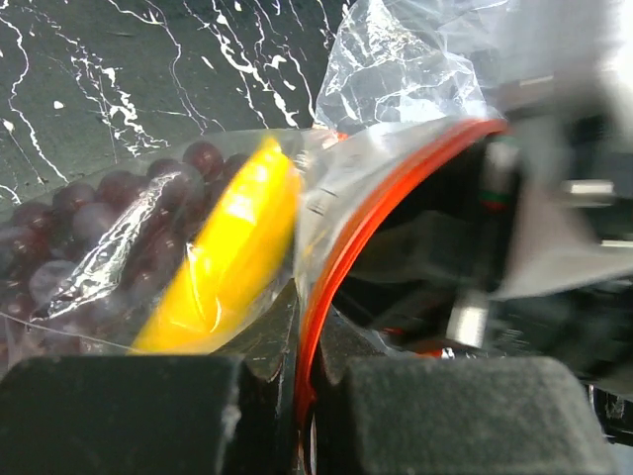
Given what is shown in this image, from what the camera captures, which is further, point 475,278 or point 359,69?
point 359,69

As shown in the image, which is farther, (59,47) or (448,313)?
(59,47)

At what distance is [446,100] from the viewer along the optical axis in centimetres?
35.4

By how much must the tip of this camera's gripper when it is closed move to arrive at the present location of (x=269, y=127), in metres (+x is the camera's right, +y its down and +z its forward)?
(-0.029, -0.105, 0.145)

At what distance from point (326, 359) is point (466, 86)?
0.35 meters

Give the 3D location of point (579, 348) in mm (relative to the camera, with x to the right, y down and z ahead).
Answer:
(99, 40, 140)

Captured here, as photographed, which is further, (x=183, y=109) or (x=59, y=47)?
(x=183, y=109)

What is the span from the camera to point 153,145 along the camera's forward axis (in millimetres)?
240

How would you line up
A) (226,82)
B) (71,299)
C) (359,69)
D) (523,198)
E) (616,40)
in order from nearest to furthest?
(616,40) < (523,198) < (71,299) < (226,82) < (359,69)

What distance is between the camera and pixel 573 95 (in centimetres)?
7.1

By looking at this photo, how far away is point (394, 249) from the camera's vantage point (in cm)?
12.7

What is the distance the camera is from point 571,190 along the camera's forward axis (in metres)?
0.08

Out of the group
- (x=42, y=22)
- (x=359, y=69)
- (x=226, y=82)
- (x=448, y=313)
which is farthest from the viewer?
(x=359, y=69)

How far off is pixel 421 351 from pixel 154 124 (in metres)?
0.20

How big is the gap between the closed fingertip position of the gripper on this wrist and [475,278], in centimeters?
6.2

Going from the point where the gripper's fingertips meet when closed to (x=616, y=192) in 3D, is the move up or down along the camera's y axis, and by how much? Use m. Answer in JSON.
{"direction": "up", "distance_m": 0.029}

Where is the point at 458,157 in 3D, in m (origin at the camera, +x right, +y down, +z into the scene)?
(0.050, -0.028, 0.129)

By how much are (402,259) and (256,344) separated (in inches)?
2.22

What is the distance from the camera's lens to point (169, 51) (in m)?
0.25

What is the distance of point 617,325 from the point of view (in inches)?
5.36

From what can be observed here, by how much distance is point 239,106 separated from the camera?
281 mm

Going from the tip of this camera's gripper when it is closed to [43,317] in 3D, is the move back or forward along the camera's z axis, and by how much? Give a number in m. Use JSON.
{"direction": "forward", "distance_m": 0.033}

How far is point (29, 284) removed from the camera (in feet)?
0.60

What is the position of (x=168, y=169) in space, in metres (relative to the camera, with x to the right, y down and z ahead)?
(-0.086, -0.043, 0.236)

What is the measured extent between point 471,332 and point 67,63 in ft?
0.81

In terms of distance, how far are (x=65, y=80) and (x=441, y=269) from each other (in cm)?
22.6

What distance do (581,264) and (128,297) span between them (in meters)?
0.19
